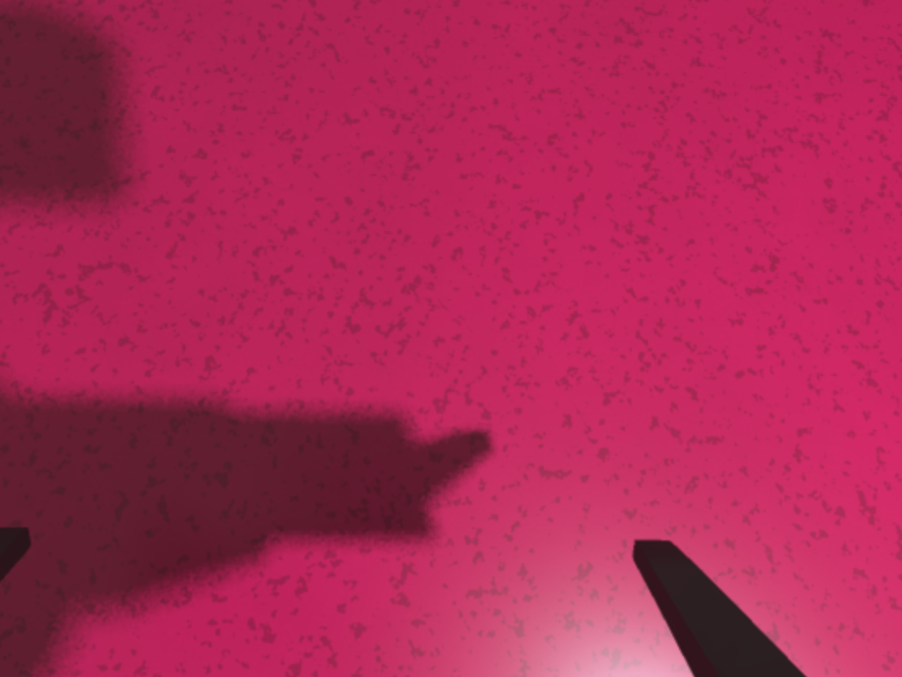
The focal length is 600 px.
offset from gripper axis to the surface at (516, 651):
0.038 metres right, 0.045 metres down
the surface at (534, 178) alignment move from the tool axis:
0.050 metres right, 0.053 metres up
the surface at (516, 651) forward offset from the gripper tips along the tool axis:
0.020 metres
